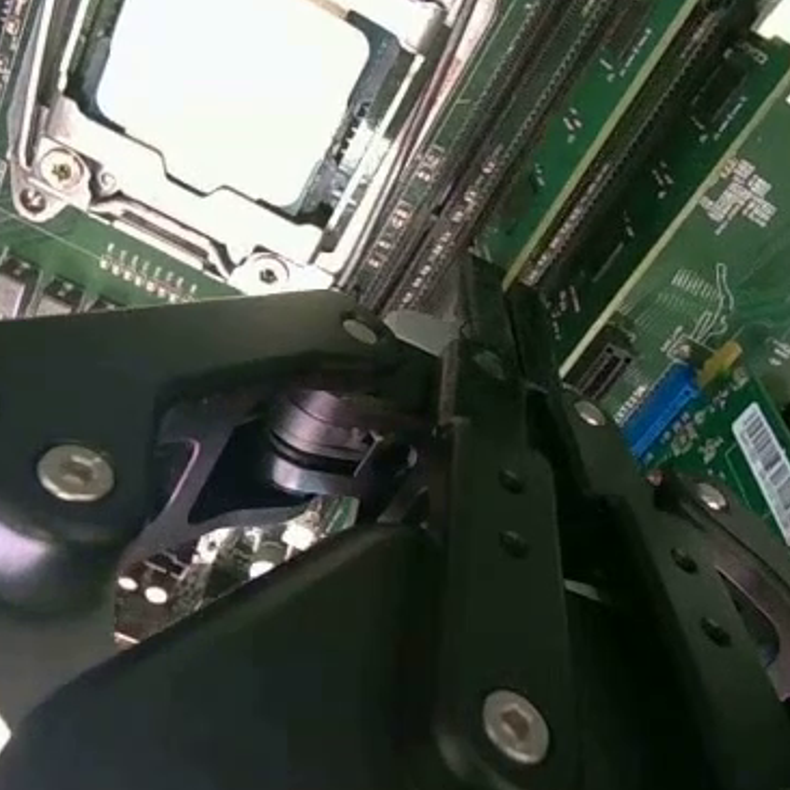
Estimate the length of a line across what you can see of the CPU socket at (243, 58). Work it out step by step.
Physical size ≈ 7.8 cm
Endpoints: (38, 16), (444, 100)
Size in the image = √((444 - 38)² + (100 - 16)²) = 415 px
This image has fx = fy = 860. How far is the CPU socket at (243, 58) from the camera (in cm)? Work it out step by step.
Depth = focal length · physical size / size in the image = 860 · 7.8 / 415 = 16.2 cm
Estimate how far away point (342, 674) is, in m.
0.07
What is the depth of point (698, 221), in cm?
17.6
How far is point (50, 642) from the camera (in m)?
0.07
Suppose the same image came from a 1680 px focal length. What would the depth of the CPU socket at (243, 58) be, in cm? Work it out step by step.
Depth = focal length · physical size / size in the image = 1680 · 7.8 / 415 = 31.6 cm
